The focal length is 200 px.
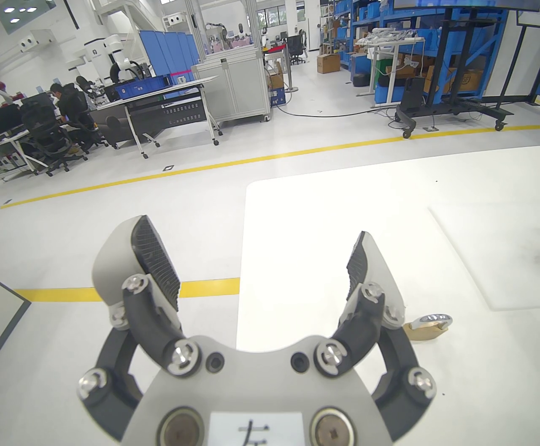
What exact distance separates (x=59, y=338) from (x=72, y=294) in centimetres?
29.5

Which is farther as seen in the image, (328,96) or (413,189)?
(328,96)

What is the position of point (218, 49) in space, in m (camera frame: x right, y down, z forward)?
(-0.565, -2.218, 2.463)

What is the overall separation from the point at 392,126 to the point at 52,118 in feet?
15.599

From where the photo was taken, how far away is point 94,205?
6.675 ft

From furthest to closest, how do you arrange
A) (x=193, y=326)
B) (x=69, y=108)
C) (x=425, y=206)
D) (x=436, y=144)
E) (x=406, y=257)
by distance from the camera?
1. (x=69, y=108)
2. (x=436, y=144)
3. (x=193, y=326)
4. (x=425, y=206)
5. (x=406, y=257)

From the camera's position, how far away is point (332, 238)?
1.159ft

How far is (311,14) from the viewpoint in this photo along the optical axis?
211.72 inches

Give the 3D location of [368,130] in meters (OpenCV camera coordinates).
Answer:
(1.097, -0.963, 2.053)

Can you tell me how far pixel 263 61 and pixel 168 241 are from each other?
2388 mm

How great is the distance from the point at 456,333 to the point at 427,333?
0.049 metres

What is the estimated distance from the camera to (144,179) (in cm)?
221.6

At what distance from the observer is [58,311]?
3.896 ft

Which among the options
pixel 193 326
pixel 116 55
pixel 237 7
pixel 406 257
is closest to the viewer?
pixel 406 257

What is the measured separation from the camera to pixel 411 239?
325 millimetres

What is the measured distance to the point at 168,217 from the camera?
1.639 meters

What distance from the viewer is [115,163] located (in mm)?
2746

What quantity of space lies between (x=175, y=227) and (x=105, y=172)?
6.369 feet

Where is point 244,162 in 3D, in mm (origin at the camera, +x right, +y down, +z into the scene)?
(-192, -618, 2053)

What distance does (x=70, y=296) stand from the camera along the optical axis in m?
1.253

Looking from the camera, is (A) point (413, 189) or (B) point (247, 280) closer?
(B) point (247, 280)

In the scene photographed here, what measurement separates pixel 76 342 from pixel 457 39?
11.948ft

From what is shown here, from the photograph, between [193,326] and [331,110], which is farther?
[331,110]
